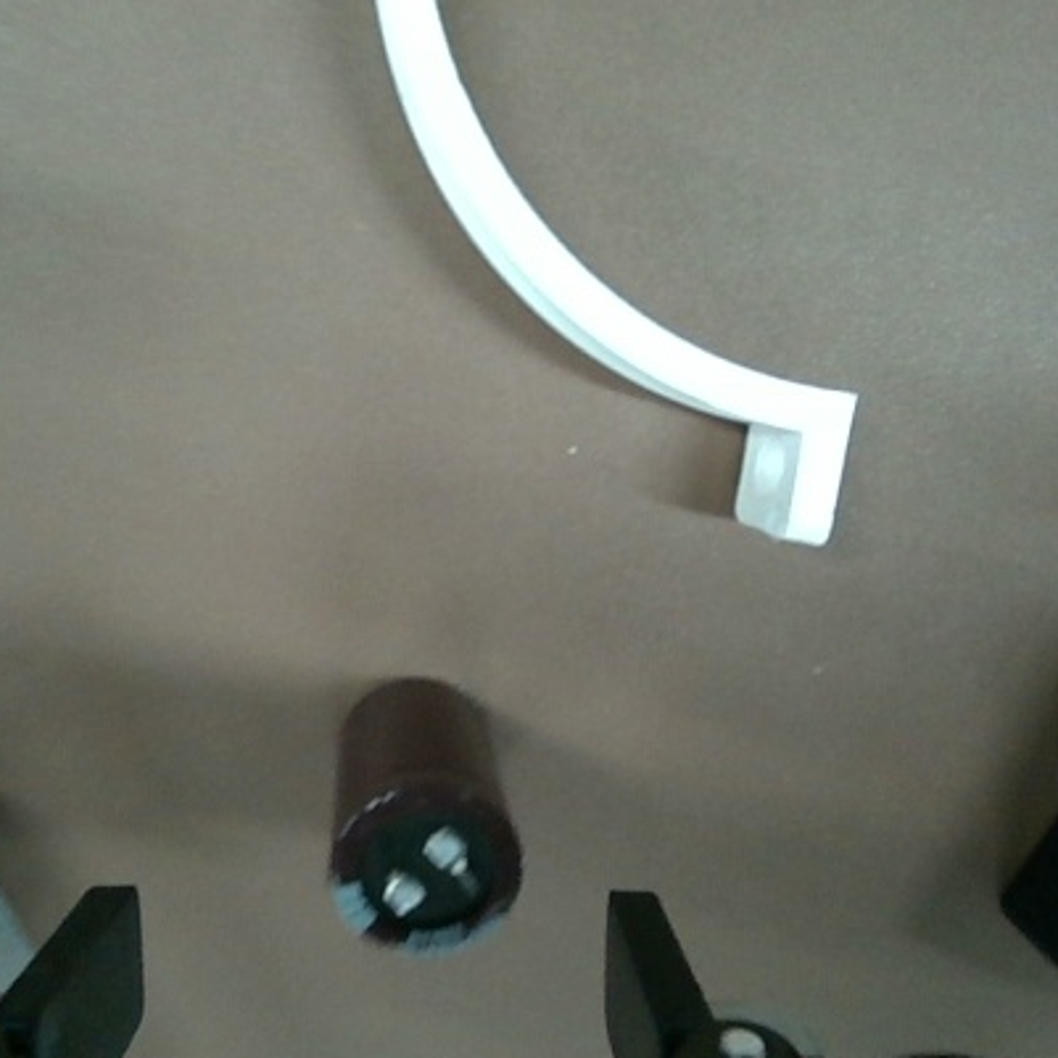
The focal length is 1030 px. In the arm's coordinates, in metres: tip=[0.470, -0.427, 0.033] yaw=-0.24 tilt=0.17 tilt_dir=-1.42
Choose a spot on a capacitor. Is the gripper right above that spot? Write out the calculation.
Capacitor: at (428, 824)
Where the gripper would land: (370, 839)
Gap right in the image ≈ 0.009 m
Gap up in the image ≈ 0.027 m
Image right, in the arm's axes = (cos(yaw), sin(yaw)) = (cos(-0.24), sin(-0.24)) = (0.971, -0.238)
Image up, in the arm's axes = (-sin(yaw), cos(yaw)) = (0.238, 0.971)
Move = gap right × image right + gap up × image up = 0.009 × (0.971, -0.238) + 0.027 × (0.238, 0.971) = (0.015, 0.024) m
Target = tip + move = (0.470, -0.427) + (0.015, 0.024) = (0.485, -0.403) m
Distance to move = √(0.015² + 0.024²) = 0.028 m
Lined up (within 0.02 m)? 0.028 ≥ 0.02, so no
